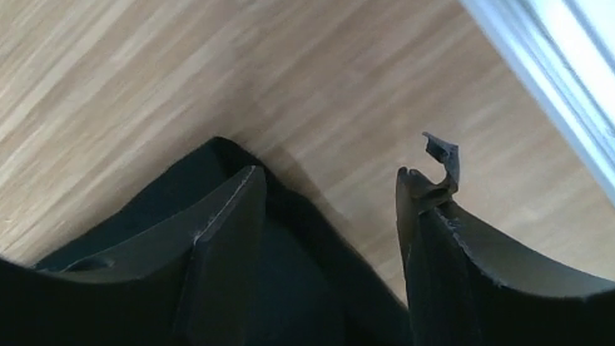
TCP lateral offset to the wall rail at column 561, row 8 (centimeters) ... right 7.5
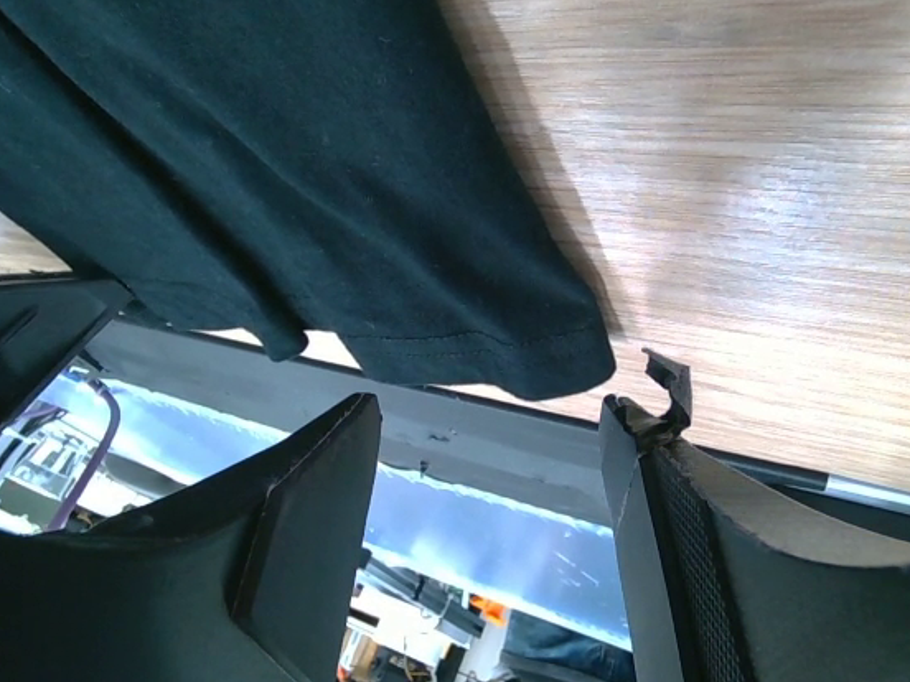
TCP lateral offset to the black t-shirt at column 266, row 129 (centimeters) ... left 5.1
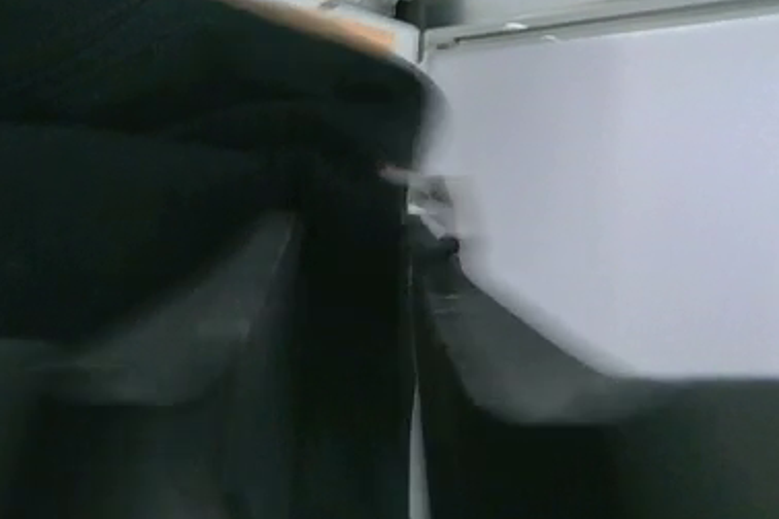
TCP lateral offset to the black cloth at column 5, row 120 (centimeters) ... left 5.6
